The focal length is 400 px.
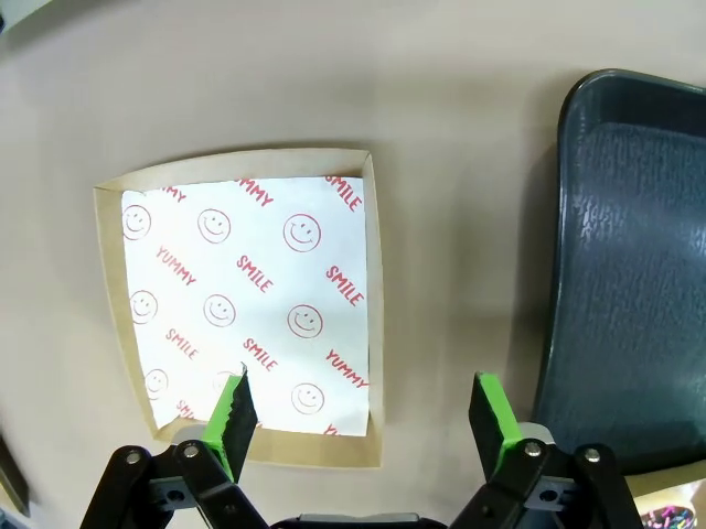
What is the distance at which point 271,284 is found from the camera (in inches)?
7.35

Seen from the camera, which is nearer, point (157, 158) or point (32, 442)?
point (157, 158)

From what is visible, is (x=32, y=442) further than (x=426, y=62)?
Yes

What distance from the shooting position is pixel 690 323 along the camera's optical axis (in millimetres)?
158

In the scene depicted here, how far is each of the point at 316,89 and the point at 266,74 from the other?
0.98 inches

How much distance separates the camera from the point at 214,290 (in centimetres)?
19.1

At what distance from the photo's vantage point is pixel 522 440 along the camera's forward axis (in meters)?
0.092

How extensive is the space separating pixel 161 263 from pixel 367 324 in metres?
0.108

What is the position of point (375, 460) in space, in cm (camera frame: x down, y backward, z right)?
(8.9, -17.7, 1.0)

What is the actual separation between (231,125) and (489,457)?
0.171m

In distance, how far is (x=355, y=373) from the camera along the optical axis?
0.633 ft

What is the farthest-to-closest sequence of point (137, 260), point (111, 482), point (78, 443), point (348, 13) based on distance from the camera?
point (78, 443), point (137, 260), point (348, 13), point (111, 482)

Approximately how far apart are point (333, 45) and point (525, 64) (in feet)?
0.277

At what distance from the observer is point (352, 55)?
0.513 feet

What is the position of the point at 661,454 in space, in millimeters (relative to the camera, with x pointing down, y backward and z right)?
(114, -181, 195)

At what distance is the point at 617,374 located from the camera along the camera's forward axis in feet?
0.562

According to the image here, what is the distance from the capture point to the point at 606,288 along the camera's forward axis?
16.2 cm

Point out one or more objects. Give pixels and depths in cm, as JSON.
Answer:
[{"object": "empty paper-lined box", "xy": [248, 299], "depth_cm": 19.0}]
